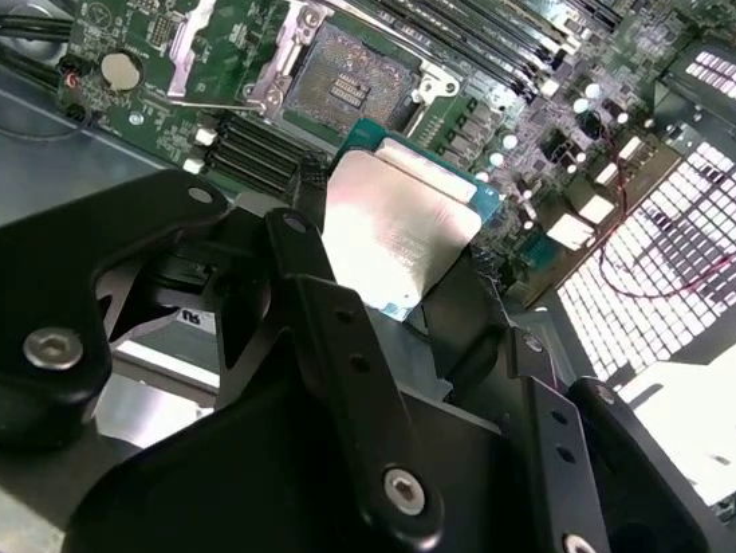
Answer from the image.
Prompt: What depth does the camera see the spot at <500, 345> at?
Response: 12.0 cm

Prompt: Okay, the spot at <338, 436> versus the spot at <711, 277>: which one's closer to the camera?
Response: The spot at <338, 436>

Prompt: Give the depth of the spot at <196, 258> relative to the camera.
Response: 9.9 cm

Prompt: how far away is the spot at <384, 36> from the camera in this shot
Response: 27.2 cm

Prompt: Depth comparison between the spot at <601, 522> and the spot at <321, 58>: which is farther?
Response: The spot at <321, 58>

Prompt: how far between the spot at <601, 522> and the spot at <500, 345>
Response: 4.9 cm

